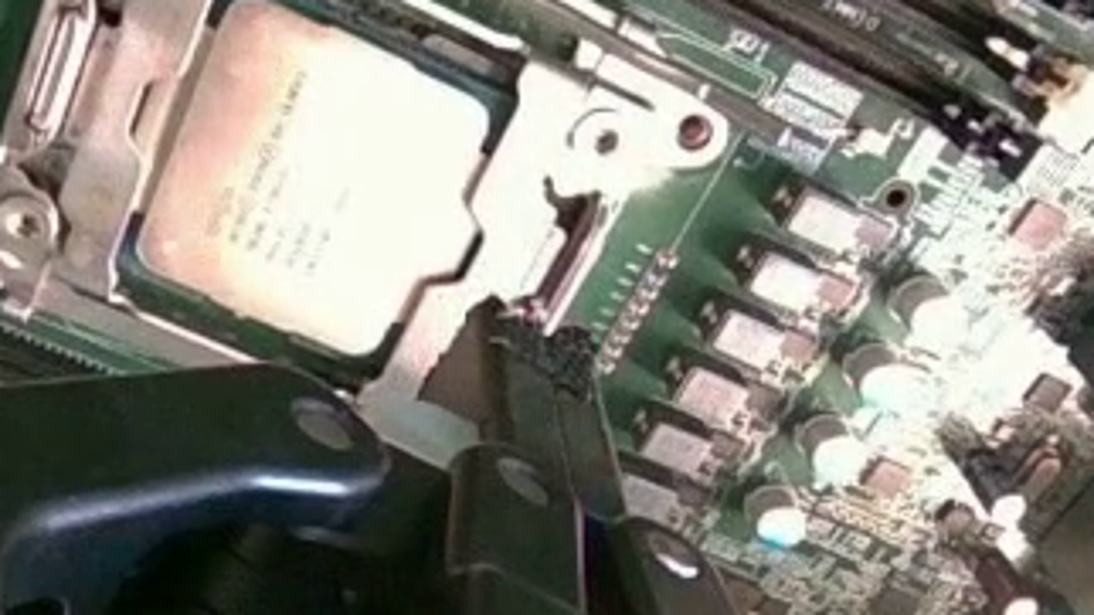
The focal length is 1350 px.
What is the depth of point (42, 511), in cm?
8.8
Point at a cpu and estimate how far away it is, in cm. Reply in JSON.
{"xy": [310, 185], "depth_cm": 18.7}
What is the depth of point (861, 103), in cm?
18.8
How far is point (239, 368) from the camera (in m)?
0.119
